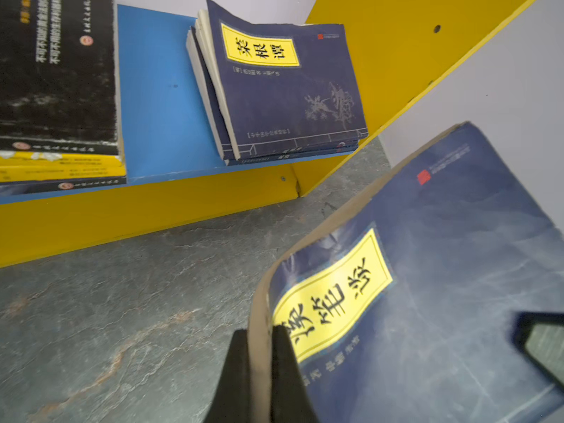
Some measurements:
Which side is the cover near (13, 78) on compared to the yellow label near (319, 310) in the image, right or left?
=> Left
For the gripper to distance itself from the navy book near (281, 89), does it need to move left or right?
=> Left
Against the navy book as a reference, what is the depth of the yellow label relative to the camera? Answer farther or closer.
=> Closer
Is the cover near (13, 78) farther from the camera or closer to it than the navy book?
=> Closer
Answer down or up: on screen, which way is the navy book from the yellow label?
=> Up
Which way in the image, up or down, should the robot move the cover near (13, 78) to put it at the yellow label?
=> Down
